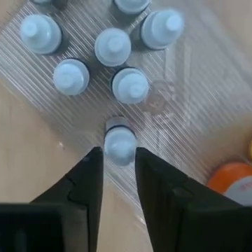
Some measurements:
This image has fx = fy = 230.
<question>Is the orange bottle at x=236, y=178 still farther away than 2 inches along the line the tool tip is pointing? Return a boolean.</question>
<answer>false</answer>
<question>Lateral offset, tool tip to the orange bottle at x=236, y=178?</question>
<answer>Estimate: 3 inches to the right.</answer>
